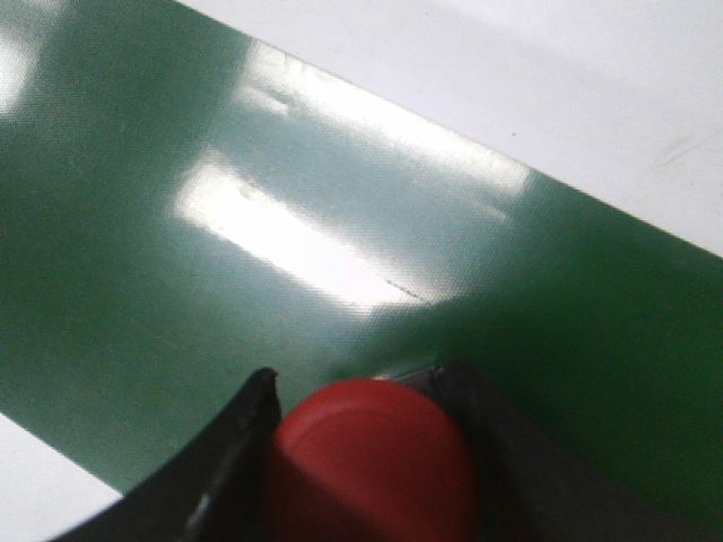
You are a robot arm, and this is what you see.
### What's the camera's distance to point (342, 184)? No need to be exact.
0.16 meters or so.

### Find the distance between point (48, 268) and the camera. No need to be exact.
Looks like 0.17 meters.

### Depth reading at point (624, 313)? No need to be exact.
Looks like 0.15 meters.

### Tell me how far into the scene point (318, 376) sits, measured from the camera. No need to be exact.
Point (318, 376) sits about 0.16 meters away.

### What's the length of the vector from point (184, 314) to point (624, 313)? No need to be exact.
roughly 0.13 meters

### I want to know how far point (184, 314) is from the camera. No need to be exact.
I'd say 0.17 meters.

### What is the true 3D distance from point (238, 332) to point (318, 376)? No need to be exact.
Roughly 0.03 meters.

### What depth does the camera see point (238, 332) at? No need to be exact.
The camera is 0.17 meters from point (238, 332).

